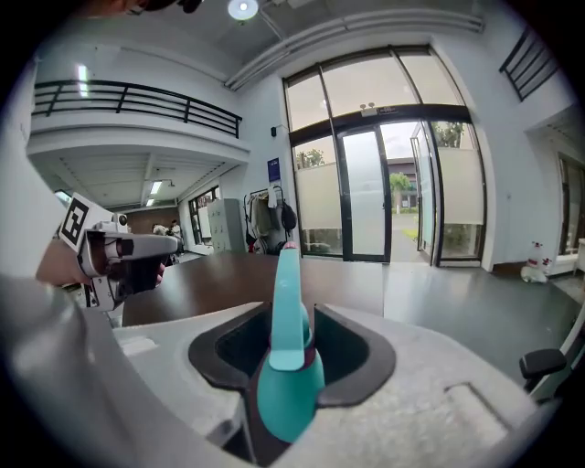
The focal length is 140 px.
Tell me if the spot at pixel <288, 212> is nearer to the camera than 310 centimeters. yes
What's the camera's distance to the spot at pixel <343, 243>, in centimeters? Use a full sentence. Measured from the camera, the spot at pixel <343, 243> is 245 centimeters away.
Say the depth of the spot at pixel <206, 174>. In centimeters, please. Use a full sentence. In camera coordinates, the spot at pixel <206, 174> has a depth of 359 centimeters.
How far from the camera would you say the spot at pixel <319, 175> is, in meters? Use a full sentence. The depth of the spot at pixel <319, 175> is 2.46 meters.
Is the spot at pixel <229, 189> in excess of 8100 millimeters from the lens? no
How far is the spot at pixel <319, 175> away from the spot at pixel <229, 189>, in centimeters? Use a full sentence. The 3D distance between the spot at pixel <319, 175> and the spot at pixel <229, 189> comes to 235 centimeters.
